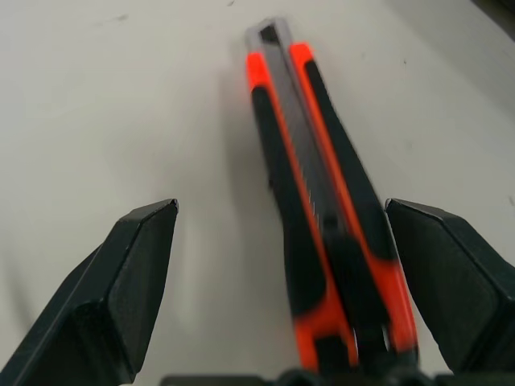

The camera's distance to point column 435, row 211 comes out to 0.082 m.
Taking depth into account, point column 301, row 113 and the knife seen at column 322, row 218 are 0.041 m apart.
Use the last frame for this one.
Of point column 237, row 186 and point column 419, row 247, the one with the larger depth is point column 237, row 186.
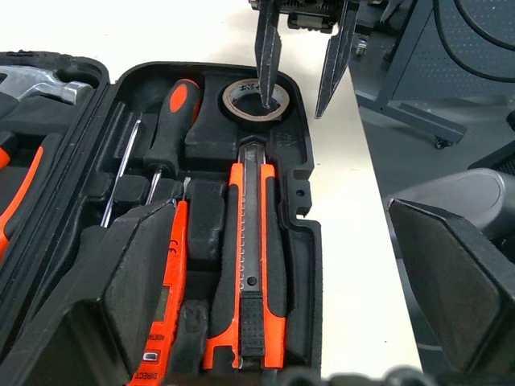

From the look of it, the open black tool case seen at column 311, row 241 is 0.175 m from the camera.
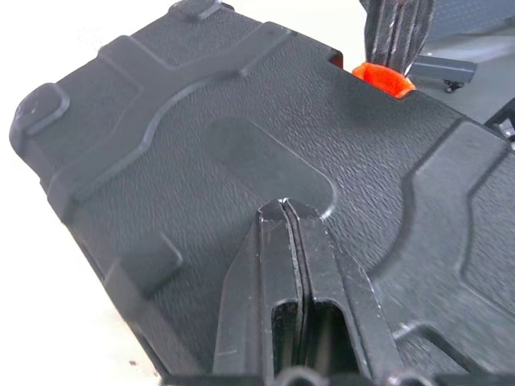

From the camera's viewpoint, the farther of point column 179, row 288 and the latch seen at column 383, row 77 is the latch seen at column 383, row 77.
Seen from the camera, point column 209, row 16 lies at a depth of 0.183 m.
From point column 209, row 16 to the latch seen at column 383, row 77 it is 0.105 m.
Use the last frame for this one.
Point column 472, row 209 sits 0.110 m from the camera.
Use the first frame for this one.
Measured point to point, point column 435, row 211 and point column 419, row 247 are 0.011 m apart.
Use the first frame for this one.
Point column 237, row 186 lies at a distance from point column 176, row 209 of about 0.032 m.
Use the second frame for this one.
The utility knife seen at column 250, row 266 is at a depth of 0.168 m.
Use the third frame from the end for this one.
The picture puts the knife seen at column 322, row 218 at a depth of 0.097 m.
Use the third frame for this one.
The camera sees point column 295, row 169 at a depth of 0.125 m.
